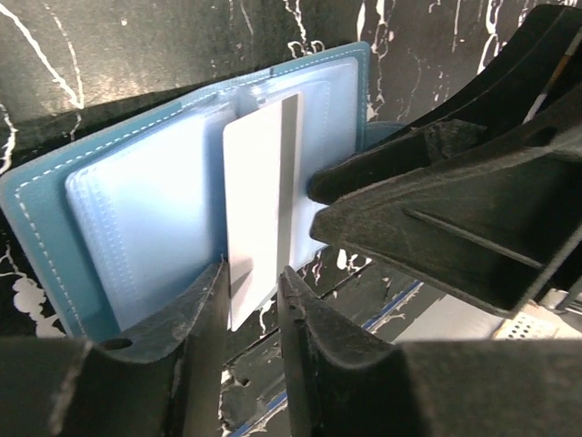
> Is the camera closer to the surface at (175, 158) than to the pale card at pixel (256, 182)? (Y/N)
Y
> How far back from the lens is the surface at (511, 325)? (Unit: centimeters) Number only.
83.8
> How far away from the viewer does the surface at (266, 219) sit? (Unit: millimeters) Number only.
165
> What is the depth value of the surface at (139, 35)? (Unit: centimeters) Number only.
11.0
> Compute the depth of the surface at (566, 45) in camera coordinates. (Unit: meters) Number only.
0.157
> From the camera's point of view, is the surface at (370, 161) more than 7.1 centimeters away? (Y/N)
Y
